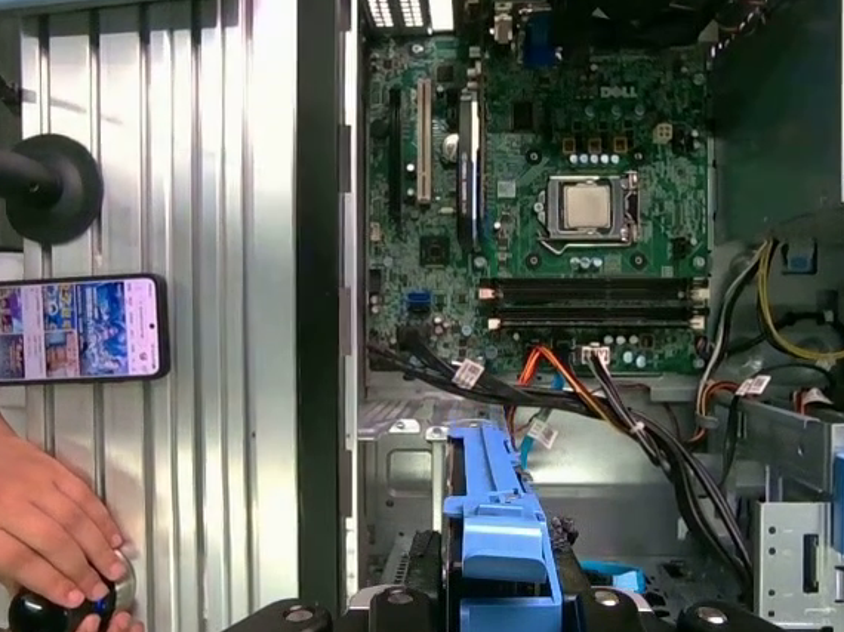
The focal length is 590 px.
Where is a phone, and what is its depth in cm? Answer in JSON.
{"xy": [86, 329], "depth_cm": 43.5}
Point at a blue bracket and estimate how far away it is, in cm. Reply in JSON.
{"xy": [507, 539], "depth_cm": 12.0}
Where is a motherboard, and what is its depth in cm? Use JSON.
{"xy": [539, 202], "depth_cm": 41.9}
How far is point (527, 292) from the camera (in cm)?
41.3
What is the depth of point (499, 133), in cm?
42.1
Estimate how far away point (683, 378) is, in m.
0.428
